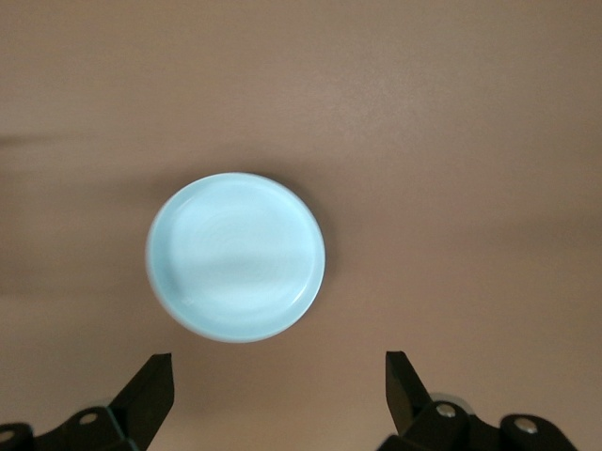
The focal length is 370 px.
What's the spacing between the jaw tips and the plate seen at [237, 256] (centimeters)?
The gap is 24 cm.
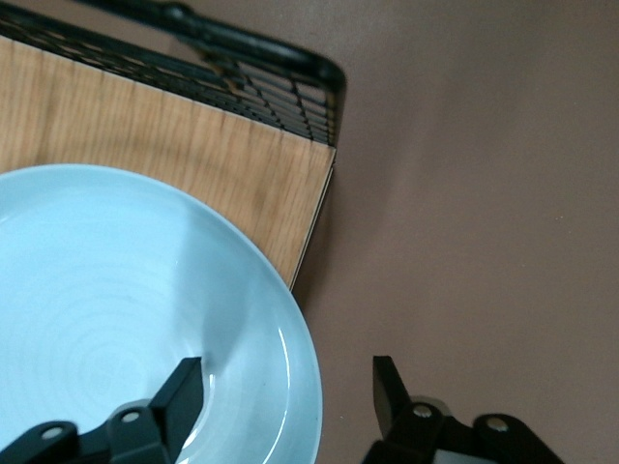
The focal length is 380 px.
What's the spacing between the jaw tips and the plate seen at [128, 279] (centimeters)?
The gap is 8 cm.
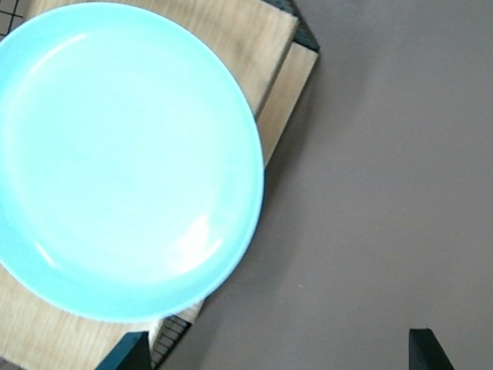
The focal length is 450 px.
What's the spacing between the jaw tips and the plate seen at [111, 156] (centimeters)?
The gap is 17 cm.
